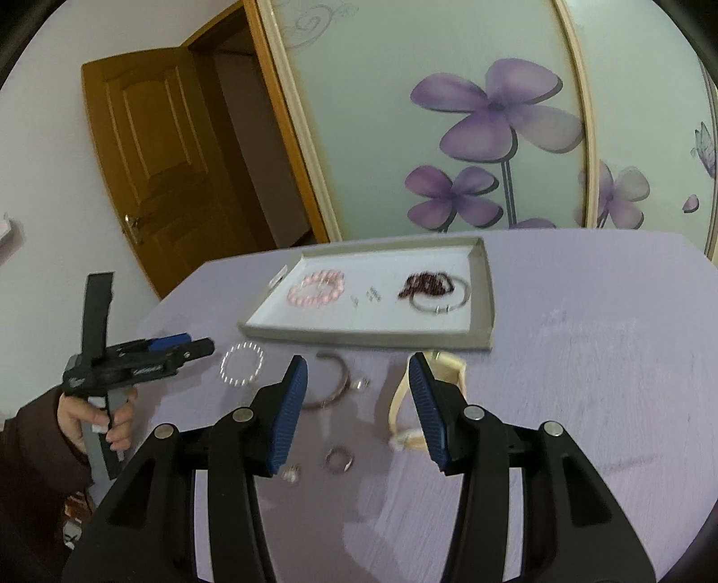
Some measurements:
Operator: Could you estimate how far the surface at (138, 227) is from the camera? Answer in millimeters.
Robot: 1000 millimeters.
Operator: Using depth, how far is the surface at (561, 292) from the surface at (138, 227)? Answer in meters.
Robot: 1.531 meters.
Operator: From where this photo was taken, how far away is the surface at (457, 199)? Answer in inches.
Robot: 27.3 inches.
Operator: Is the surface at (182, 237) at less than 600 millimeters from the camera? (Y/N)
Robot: N.
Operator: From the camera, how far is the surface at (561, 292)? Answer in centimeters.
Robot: 24.9 centimeters.
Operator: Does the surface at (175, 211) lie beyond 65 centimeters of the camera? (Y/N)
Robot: Y.
